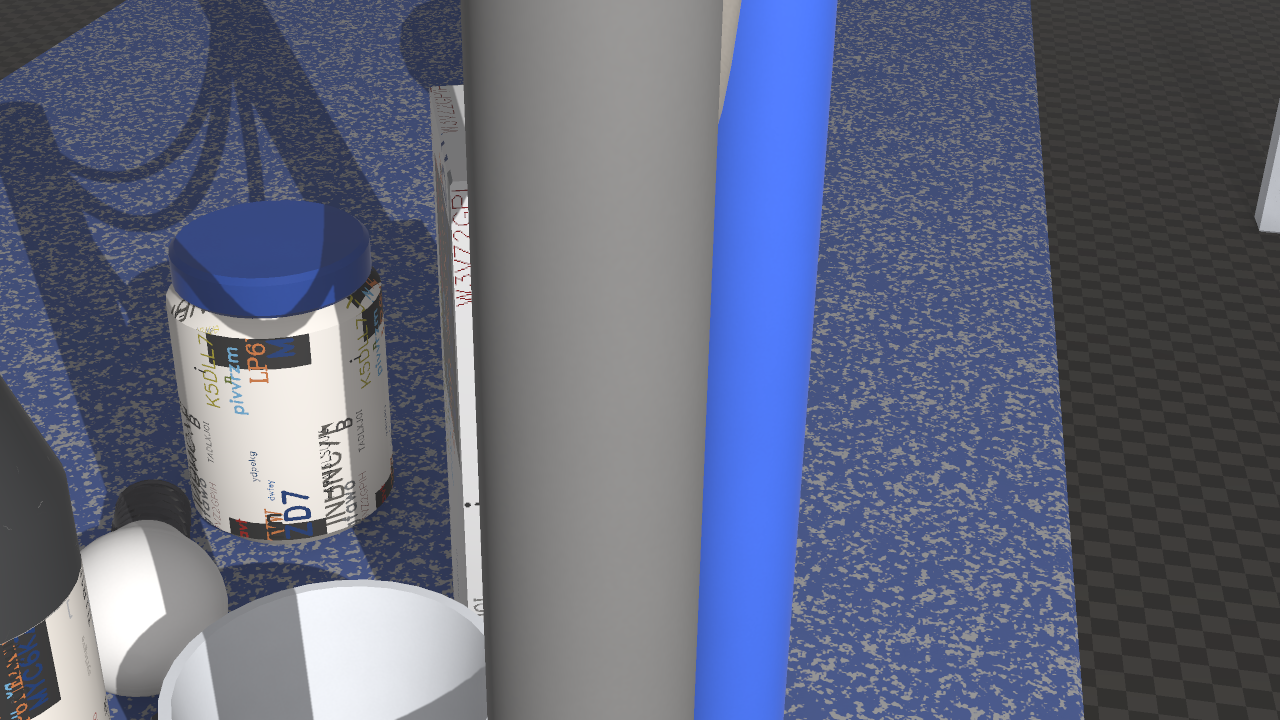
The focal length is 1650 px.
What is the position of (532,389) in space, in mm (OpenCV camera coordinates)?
(-10, 3, 148)

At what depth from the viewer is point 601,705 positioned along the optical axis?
0.539ft

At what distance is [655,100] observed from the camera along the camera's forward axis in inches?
5.32

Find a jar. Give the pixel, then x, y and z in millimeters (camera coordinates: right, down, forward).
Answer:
[281,369], at (-121, 3, 556)

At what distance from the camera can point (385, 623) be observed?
1.431 ft

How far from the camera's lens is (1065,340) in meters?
2.29

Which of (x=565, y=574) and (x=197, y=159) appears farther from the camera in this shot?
(x=197, y=159)

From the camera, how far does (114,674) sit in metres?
0.50

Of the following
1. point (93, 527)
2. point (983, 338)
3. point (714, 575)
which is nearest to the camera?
point (714, 575)

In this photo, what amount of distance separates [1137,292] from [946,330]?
1.78 meters

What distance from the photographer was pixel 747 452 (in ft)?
1.23

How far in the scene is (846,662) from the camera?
544 millimetres

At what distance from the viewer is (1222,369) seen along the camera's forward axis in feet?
7.32

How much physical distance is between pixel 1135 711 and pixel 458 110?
1.36 m

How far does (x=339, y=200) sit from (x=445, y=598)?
0.47 metres

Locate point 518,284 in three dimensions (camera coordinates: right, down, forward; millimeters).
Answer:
(-11, -7, 144)

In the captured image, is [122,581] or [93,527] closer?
[122,581]

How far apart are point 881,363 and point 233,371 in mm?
294
